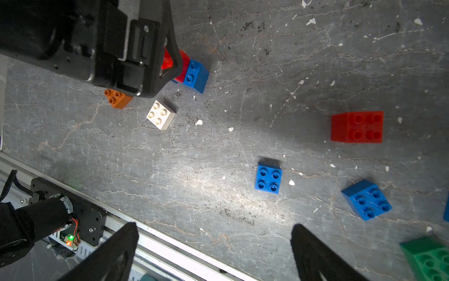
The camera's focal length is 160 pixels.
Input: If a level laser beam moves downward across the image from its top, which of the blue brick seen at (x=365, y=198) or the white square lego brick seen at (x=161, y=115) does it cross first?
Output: the white square lego brick
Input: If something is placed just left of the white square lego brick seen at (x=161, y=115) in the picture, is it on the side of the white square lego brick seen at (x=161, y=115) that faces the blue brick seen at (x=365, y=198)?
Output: no
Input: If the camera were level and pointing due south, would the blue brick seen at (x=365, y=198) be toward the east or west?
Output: west
